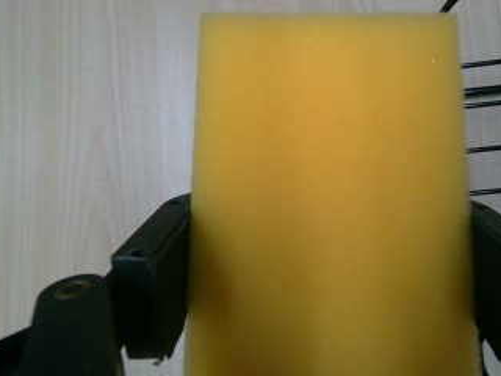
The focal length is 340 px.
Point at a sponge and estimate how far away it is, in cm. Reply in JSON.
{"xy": [332, 195], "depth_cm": 7.9}
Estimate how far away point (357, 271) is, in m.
0.077
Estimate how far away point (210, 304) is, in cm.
7.9
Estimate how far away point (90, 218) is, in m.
0.180
